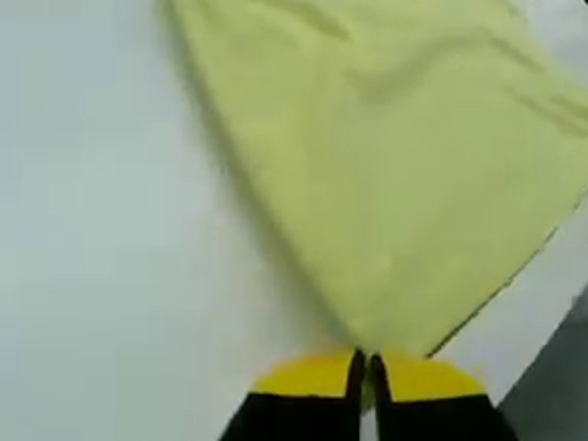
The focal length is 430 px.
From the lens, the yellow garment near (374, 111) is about 207 millimetres away.
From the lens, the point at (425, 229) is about 191 millimetres away.
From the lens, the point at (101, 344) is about 128 millimetres away.
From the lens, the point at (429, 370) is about 102 millimetres away.
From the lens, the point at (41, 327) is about 121 millimetres away.
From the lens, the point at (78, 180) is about 144 millimetres away.
